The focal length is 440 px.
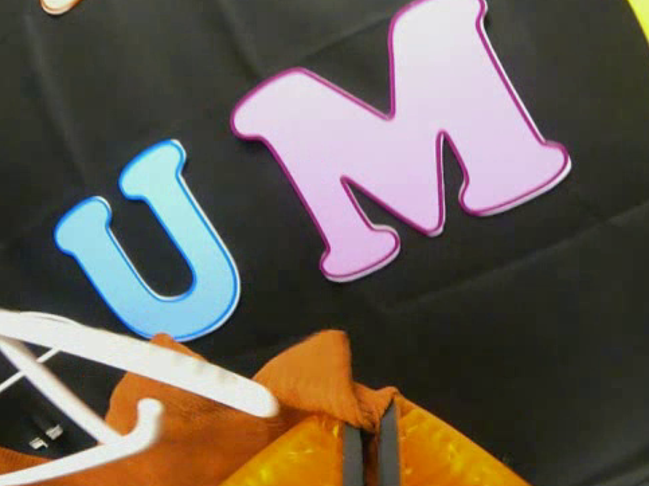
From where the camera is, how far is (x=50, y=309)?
2.313 ft

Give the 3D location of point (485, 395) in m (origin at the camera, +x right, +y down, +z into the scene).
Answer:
(0.242, 0.275, 0.597)

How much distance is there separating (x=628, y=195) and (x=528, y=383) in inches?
13.82

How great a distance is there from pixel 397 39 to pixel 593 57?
25.2 cm

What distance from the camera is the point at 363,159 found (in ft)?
1.705

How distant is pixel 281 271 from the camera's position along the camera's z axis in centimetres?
58.9

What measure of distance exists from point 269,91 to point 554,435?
30.52 inches

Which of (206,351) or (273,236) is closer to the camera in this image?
(273,236)

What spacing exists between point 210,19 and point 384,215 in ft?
1.275

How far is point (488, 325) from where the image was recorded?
559 mm

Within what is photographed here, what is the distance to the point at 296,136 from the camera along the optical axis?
1.726 ft

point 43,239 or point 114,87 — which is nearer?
point 114,87

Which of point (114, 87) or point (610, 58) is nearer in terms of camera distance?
point (610, 58)

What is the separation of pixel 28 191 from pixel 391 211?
63.8cm

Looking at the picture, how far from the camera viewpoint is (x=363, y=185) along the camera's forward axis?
0.530m

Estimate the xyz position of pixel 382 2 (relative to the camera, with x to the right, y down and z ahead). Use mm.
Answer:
(65, -333, 446)

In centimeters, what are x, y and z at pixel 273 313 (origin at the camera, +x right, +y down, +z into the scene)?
(-7.5, 11.6, 61.3)

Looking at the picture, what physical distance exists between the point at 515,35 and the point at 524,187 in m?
0.217

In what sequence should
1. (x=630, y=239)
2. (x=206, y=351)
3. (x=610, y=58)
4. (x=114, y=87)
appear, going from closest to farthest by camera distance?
(x=610, y=58)
(x=630, y=239)
(x=114, y=87)
(x=206, y=351)

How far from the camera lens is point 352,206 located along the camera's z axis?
538mm

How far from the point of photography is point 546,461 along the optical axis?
2.081ft

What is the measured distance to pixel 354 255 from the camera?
56.0cm

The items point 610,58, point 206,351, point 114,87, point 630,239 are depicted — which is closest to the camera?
point 610,58
